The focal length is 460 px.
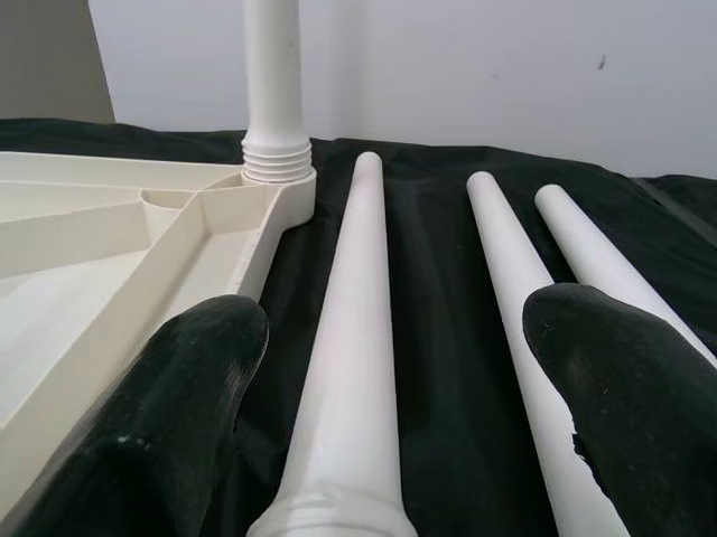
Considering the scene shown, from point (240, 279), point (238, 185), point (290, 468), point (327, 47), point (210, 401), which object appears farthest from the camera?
point (327, 47)

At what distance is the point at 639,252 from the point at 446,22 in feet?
0.91

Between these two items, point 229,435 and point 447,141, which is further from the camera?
point 447,141

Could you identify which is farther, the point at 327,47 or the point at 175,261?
the point at 327,47

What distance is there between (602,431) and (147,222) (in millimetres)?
284

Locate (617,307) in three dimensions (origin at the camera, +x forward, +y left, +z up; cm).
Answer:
(8.1, -4.7, -0.8)

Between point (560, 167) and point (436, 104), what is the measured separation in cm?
14.3

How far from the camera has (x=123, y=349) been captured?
0.626ft

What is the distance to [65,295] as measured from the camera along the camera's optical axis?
249 millimetres

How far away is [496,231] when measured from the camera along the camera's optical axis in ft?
0.97

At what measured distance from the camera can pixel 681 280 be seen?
0.983ft

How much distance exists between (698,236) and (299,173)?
1.041 ft

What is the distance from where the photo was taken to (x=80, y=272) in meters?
0.27

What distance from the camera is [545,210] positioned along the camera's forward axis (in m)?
0.36

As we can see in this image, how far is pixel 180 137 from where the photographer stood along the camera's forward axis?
0.49 meters

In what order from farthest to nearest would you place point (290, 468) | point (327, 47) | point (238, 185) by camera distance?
1. point (327, 47)
2. point (238, 185)
3. point (290, 468)

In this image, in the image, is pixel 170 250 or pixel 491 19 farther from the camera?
pixel 491 19

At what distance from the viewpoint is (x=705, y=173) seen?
1.483 feet

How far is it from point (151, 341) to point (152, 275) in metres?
0.17

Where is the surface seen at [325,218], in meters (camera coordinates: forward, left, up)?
(0.355, 0.026, 0.034)

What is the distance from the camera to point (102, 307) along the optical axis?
185 mm

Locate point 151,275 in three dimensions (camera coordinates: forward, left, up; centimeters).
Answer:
(22.2, 10.3, -0.7)
